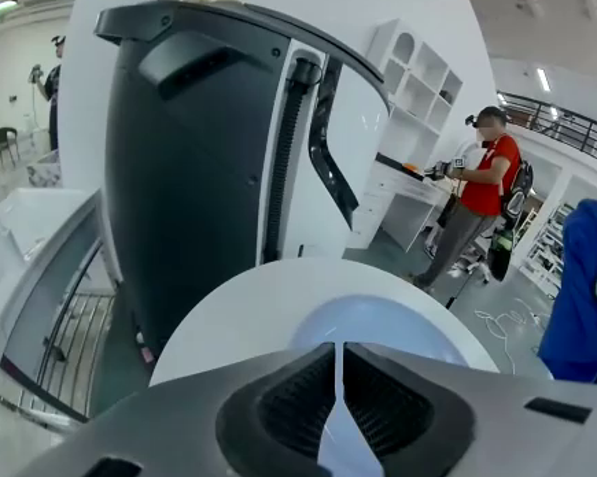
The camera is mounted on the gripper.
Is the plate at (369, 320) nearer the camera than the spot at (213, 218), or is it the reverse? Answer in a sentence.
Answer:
It looks like the plate at (369, 320) is nearer.
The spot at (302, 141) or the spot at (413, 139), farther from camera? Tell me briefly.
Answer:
Probably the spot at (413, 139).
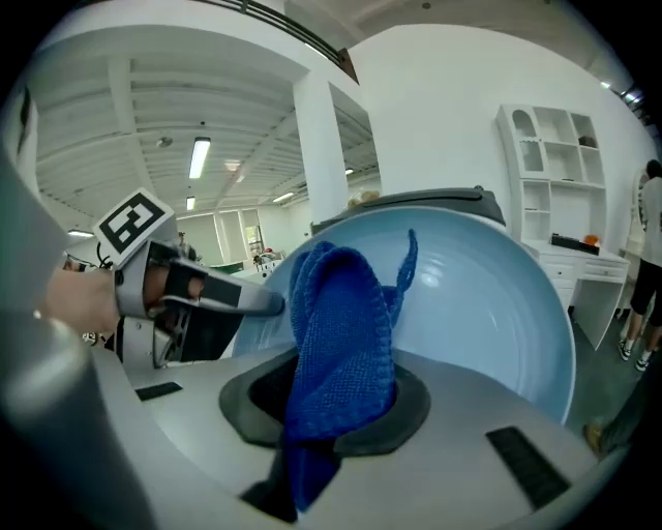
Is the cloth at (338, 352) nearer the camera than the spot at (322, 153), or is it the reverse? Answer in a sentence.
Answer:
It looks like the cloth at (338, 352) is nearer.
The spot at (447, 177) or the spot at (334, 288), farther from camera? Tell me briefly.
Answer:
Probably the spot at (447, 177).
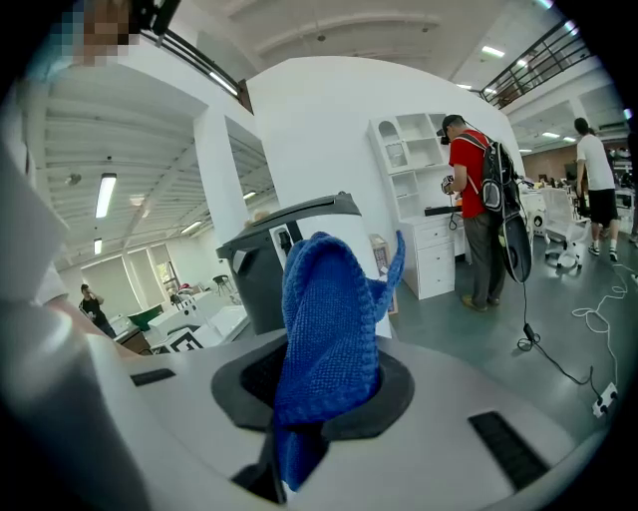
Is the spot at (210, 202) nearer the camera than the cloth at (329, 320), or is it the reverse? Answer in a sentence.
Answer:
It looks like the cloth at (329, 320) is nearer.
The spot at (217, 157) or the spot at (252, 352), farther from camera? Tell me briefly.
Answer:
Probably the spot at (217, 157).
